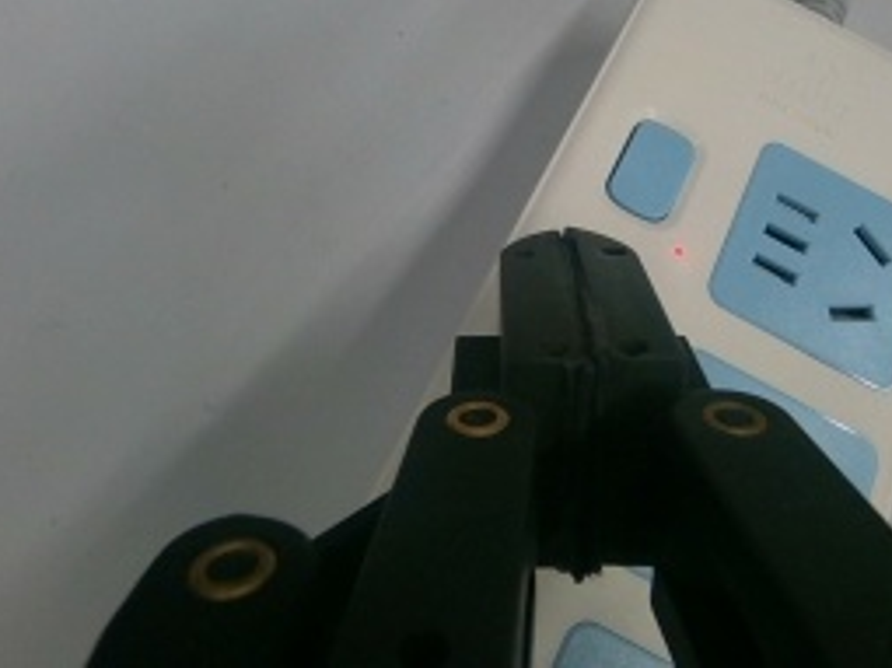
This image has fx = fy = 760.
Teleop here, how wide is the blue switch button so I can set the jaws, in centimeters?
1.2 centimetres
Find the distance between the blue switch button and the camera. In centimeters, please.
12.8 centimetres
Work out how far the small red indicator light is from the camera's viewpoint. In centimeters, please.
12.4 centimetres
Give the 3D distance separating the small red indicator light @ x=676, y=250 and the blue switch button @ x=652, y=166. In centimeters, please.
1.5 centimetres
